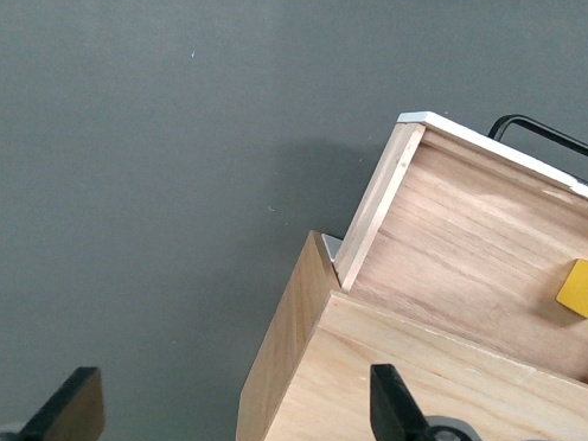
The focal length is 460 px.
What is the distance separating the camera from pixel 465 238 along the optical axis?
44.1 cm

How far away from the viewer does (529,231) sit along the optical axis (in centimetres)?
44.3

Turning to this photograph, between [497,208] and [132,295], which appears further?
[132,295]

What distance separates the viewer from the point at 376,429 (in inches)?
5.76

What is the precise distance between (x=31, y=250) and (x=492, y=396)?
54.0 cm

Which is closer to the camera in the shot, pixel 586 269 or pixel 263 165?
pixel 586 269

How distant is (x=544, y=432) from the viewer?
0.411m

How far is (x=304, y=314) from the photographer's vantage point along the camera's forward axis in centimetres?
44.0

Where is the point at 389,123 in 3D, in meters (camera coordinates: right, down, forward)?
(0.112, -0.114, 0.549)

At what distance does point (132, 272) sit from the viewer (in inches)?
22.61

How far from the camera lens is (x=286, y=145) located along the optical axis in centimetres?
54.8

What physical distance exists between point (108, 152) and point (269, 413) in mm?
349

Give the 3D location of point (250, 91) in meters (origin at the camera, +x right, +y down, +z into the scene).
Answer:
(-0.051, -0.149, 0.531)

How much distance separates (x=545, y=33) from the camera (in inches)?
21.03

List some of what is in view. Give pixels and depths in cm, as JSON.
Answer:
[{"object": "box", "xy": [477, 392], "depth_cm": 39.9}, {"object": "drawer", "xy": [477, 230], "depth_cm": 44.0}]

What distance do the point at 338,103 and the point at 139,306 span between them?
0.357 metres

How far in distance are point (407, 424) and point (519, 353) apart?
16.26 inches

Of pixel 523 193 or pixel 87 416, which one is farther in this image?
pixel 523 193
